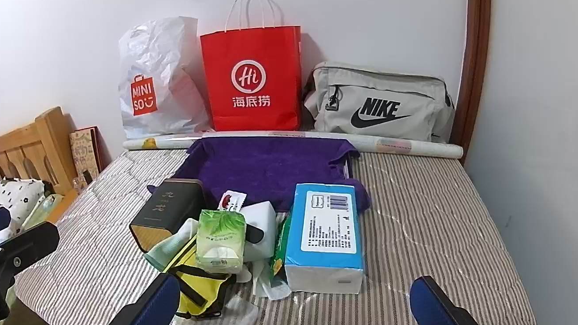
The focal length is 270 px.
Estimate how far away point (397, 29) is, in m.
0.59
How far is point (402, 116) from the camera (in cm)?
57.8
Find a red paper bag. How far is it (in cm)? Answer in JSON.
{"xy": [251, 66], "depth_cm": 58.1}
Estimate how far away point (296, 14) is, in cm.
59.2
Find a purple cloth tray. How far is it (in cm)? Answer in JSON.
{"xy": [261, 168], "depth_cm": 55.1}
